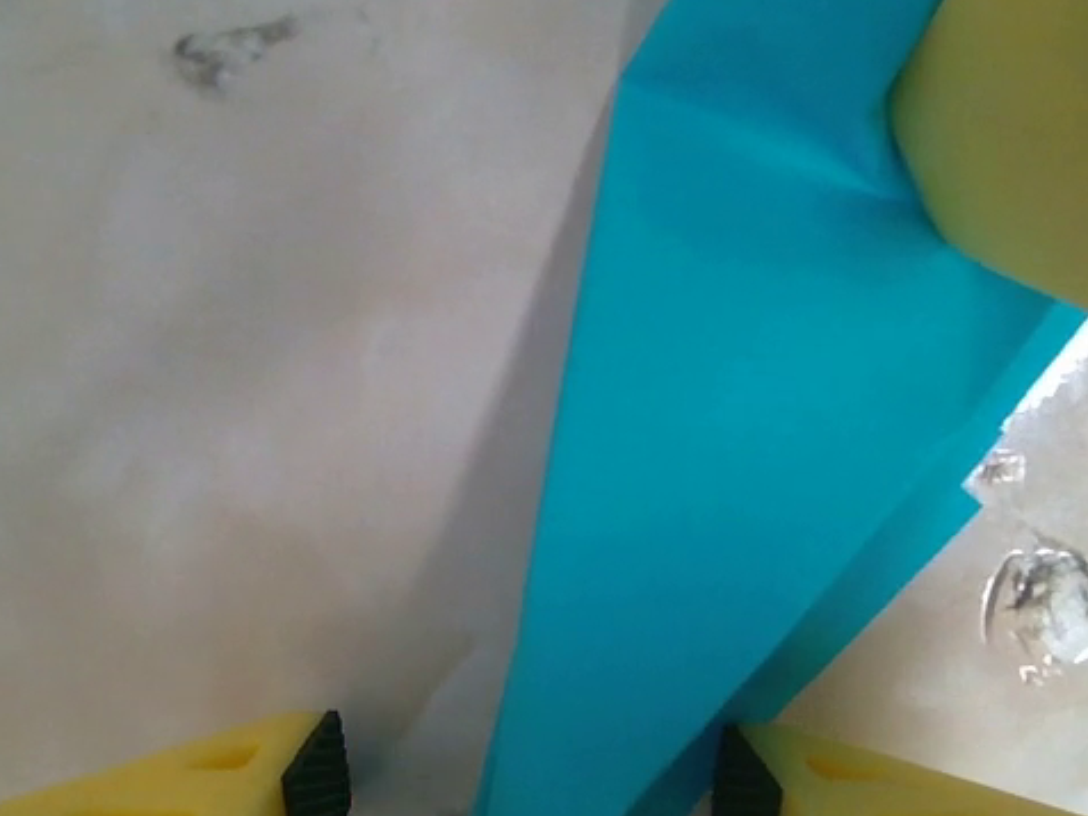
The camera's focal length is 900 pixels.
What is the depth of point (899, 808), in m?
0.07
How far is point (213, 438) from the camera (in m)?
0.09
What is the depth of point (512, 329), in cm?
8.6
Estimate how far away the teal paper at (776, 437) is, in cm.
8.6
